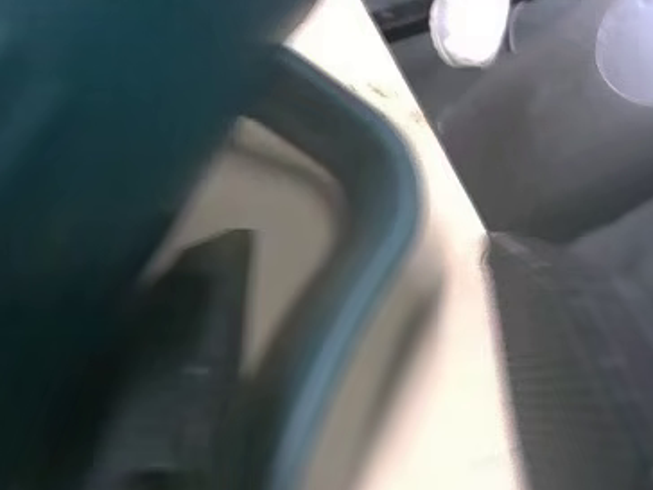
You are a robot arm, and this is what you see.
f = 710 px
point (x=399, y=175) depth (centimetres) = 9.9
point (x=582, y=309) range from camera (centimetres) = 7.3
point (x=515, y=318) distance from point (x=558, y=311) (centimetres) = 1.3
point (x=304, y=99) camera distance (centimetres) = 10.3
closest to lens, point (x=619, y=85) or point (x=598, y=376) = point (x=598, y=376)
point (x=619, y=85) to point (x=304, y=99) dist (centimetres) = 20.5
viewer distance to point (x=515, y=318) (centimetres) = 8.7
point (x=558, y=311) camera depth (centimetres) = 7.4
